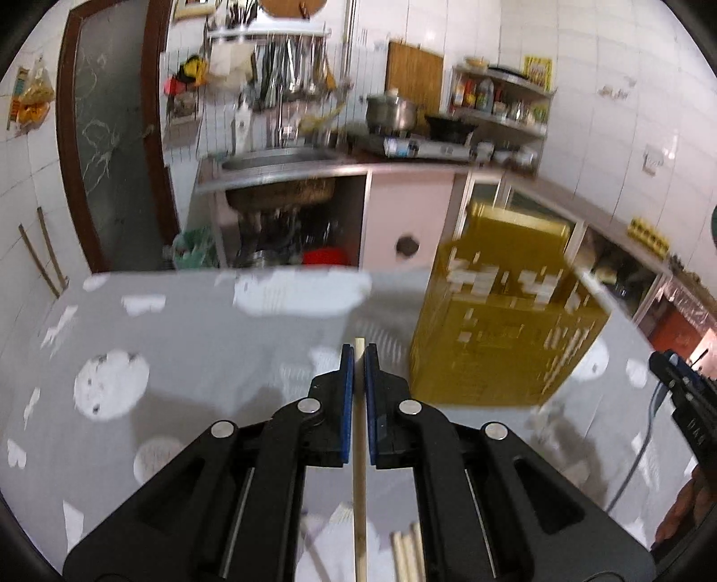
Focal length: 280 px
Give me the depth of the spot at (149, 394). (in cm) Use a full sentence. In this image, the depth of the spot at (149, 394) is roughly 19.9 cm.
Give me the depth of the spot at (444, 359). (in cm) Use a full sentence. In this image, the depth of the spot at (444, 359) is roughly 19.5 cm.
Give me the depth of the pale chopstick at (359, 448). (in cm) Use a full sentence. In this image, the depth of the pale chopstick at (359, 448) is roughly 9.9 cm.
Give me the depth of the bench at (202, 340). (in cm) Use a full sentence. In this image, the depth of the bench at (202, 340) is roughly 26.4 cm.
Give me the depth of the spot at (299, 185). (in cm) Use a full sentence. In this image, the depth of the spot at (299, 185) is roughly 94.3 cm.
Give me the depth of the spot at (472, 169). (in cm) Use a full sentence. In this image, the depth of the spot at (472, 169) is roughly 122.2 cm.
